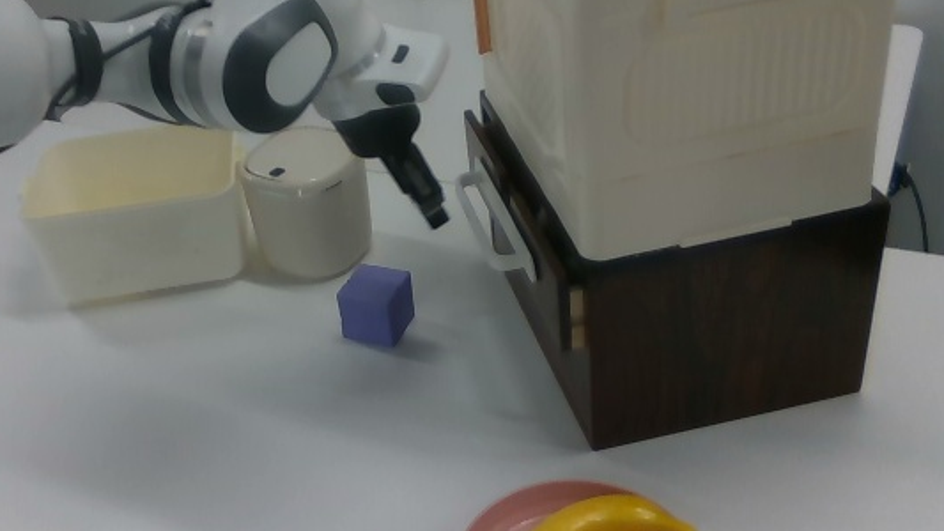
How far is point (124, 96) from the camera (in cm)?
85.9
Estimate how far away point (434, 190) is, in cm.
95.8
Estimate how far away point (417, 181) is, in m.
0.959
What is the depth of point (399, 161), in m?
0.955
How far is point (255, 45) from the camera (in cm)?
78.9
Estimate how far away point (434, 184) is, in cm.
95.5
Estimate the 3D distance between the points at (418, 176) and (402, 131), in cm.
4.4
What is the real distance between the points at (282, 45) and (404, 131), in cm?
18.3
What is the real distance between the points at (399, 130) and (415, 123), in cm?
2.0
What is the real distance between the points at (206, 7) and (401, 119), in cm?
19.7
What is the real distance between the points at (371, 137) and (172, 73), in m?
0.192
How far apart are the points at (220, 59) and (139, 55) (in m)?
0.095
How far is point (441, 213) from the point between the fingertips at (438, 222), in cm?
2.3
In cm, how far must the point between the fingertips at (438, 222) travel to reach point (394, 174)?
9.6
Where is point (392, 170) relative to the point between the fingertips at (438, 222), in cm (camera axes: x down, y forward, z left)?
-4.6, -7.7, 4.6
